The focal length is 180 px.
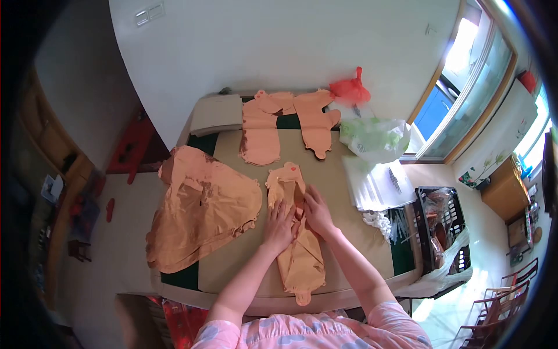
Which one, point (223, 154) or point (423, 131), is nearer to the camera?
point (223, 154)

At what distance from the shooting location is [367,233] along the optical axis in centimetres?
50.2

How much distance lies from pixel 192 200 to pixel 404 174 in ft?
2.65

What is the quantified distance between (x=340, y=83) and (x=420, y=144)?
1.87 m

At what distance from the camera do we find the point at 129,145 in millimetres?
1450

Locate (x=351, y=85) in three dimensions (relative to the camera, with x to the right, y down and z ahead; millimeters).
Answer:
(366, -470, 833)

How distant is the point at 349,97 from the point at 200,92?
81.7 centimetres

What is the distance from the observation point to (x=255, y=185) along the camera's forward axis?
22.22 inches

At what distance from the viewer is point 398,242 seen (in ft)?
1.62

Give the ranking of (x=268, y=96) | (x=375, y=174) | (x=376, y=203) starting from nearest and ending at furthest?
(x=376, y=203) < (x=375, y=174) < (x=268, y=96)

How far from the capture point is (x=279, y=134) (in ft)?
2.30

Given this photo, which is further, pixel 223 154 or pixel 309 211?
pixel 223 154

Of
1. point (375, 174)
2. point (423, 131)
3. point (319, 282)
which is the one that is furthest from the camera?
point (423, 131)

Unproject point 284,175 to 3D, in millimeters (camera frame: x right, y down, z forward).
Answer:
(1, 8, 584)

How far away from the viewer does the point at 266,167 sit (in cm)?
60.5

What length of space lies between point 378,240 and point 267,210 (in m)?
0.37

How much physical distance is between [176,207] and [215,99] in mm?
475

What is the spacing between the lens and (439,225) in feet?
1.77

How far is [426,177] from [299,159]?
5.676ft

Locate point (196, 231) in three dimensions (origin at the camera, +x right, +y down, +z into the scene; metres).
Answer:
(-0.262, 0.176, 0.474)

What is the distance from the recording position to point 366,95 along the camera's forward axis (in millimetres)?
854

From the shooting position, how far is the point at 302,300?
15.54 inches

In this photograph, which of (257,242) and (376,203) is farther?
(376,203)
